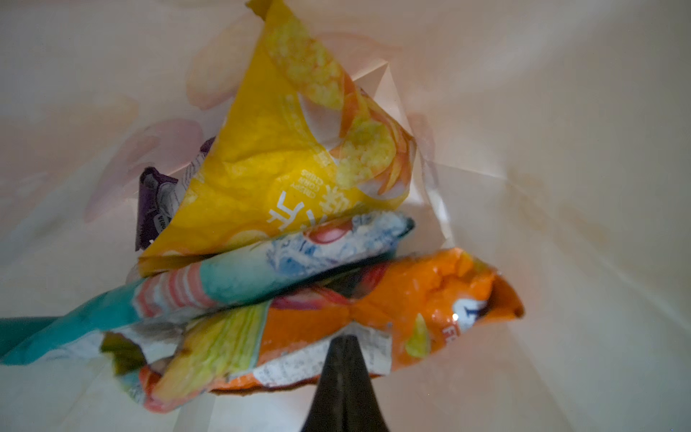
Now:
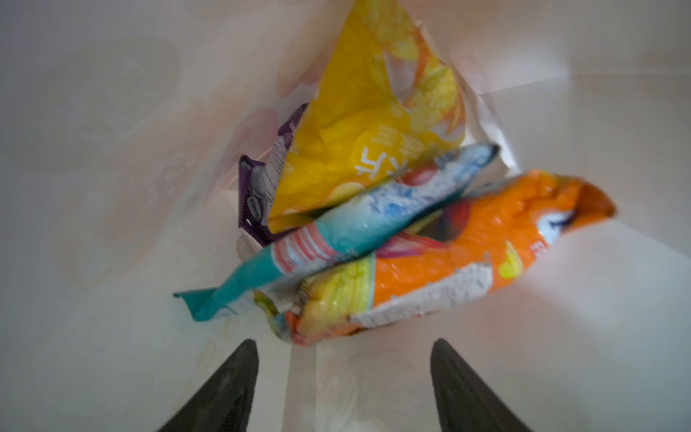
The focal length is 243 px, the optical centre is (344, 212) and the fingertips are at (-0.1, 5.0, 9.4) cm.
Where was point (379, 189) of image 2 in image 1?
[283, 238]
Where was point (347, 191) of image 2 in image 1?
[247, 239]
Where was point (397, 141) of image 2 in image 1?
[320, 192]
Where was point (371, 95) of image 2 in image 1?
[288, 137]
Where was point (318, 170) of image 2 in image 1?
[227, 205]
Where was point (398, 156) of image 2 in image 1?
[317, 210]
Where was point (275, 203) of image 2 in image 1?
[161, 237]
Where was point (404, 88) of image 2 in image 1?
[330, 137]
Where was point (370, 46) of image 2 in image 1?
[280, 84]
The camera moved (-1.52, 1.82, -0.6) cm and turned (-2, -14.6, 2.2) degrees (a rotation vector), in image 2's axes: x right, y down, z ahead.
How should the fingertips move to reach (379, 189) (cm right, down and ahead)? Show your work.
Match in image 1: (283, 238)
Lens distortion: small
With the camera's turn undone = (283, 238) rotated by (2, 14.6, -2.2) degrees = (347, 230)
Disparity in y = 230 - 189 = 41 px
Pixels from centre = 230 - 212 = 18 px
Depth = (focal length · move down - pixels from centre · move ahead) / disparity = (243 · 1.82 - 18 · (-0.6)) / 41 = (442.26 - (-10.8)) / 41 = 453.06 / 41 = 11.1 cm
Right of the camera = (x - centre x) · depth / focal length = (379 - 344) · 11.1 / 243 = 1.6 cm
Down from the camera = (y - centre y) · depth / focal length = (189 - 212) · 11.1 / 243 = -1.1 cm
Offset = (right, down, depth) - fingertips = (1.6, -1.1, 11.1) - (-0.1, 5.0, 9.4) = (1.7, -6.1, 1.7) cm
Would closing now pinch that exact spot? no
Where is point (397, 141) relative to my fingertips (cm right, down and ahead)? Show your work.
Match in image 1: (320, 192)
Lens distortion: small, but non-square pixels can throw off triangulation
Depth ≈ 12.5 cm
Right of the camera ≈ 2.7 cm
Down from the camera ≈ -3.4 cm
Offset = (right, down, depth) - fingertips = (2.7, -3.4, 12.5) - (-0.1, 5.0, 9.4) = (2.8, -8.4, 3.1) cm
Would closing now pinch that exact spot? no
